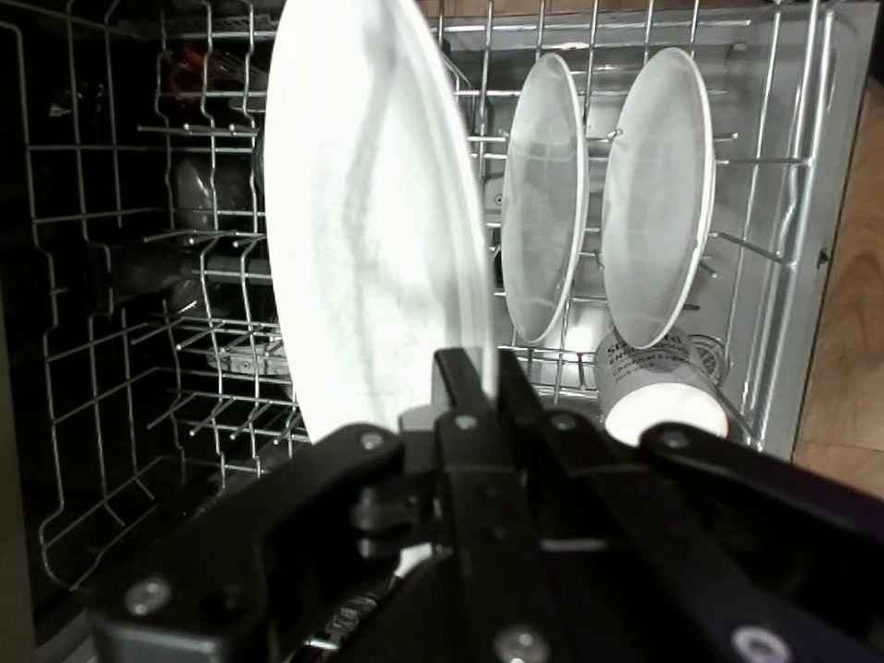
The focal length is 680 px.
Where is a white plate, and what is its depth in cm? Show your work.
Location: (659, 185)
Edges: (649, 345), (668, 49)
Size in the image = sqrt((668 - 649)^2 + (345 - 49)^2) = 297 px
Physical size: about 19.0 cm
Depth = focal length * physical size / size in the image = 680 * 19.0 / 297 = 43.5 cm
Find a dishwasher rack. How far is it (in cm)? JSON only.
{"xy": [156, 411], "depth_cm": 70.8}
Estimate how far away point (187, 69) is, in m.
0.630
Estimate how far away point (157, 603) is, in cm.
8.3
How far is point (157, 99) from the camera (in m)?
0.632
